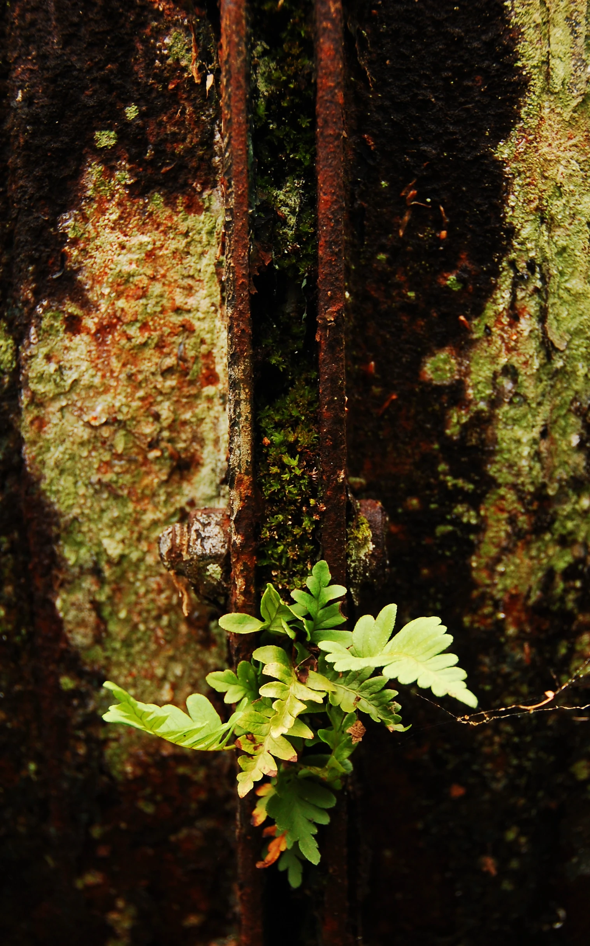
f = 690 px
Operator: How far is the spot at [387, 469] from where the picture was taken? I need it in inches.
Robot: 12.7 inches
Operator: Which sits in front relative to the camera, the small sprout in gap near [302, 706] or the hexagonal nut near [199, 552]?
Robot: The small sprout in gap
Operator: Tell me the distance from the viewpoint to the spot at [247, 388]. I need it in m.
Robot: 0.250 metres
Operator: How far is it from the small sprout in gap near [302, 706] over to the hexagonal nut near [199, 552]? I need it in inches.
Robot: 2.8 inches
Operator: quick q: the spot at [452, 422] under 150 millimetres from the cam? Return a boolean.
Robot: False
